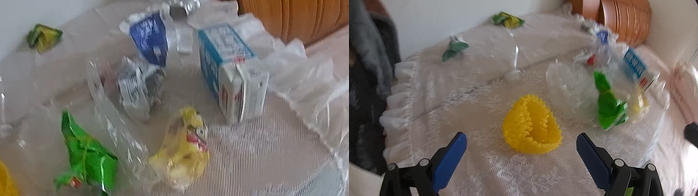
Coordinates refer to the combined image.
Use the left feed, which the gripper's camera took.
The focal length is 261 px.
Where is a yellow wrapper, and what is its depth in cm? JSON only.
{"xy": [185, 148], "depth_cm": 22.6}
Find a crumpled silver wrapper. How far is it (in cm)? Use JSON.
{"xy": [138, 85], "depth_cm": 27.8}
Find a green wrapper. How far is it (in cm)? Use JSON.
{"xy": [86, 157], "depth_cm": 23.0}
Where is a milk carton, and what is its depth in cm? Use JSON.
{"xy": [231, 70], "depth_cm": 23.6}
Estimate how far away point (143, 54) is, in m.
0.333
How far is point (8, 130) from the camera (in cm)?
35.1
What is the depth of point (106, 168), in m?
0.233
